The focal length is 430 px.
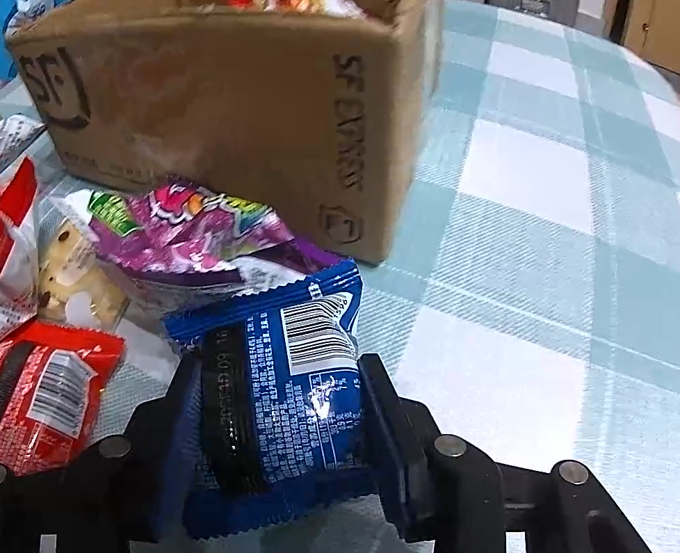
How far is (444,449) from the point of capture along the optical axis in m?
0.079

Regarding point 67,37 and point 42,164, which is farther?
point 42,164

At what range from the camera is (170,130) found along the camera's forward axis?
173 millimetres

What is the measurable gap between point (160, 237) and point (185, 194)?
0.028m

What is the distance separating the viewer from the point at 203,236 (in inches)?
5.71

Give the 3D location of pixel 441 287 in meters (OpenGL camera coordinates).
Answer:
(0.047, -0.005, -0.193)

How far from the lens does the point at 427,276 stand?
0.197 metres

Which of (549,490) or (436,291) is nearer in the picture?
(549,490)

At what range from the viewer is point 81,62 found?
0.507 ft

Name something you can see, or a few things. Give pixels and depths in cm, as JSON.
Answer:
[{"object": "purple bag", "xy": [190, 231], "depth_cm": 14.6}, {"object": "red packet", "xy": [38, 401], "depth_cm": 12.9}, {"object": "blue snack packet", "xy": [273, 385], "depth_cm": 11.6}]

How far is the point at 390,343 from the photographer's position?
0.581 ft

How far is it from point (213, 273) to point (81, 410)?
0.088 metres

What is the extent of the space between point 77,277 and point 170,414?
0.435 ft

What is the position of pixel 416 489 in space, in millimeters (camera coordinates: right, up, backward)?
(15, -38, -70)

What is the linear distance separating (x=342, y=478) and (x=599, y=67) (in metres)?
0.454

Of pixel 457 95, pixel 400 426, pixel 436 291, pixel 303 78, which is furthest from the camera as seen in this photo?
pixel 457 95

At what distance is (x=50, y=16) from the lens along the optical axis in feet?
0.573

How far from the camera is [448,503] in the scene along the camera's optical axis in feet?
0.218
